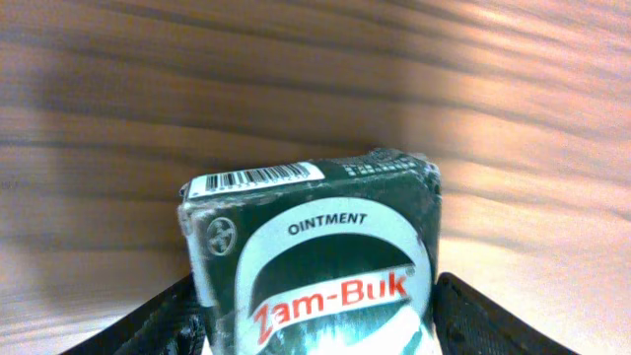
lens-to-point at (164, 300) distance: 8 cm
farther item, the point at (578, 241) vs the point at (106, 294): The point at (578, 241)
far object the point at (435, 137) vs the point at (428, 172): The point at (435, 137)
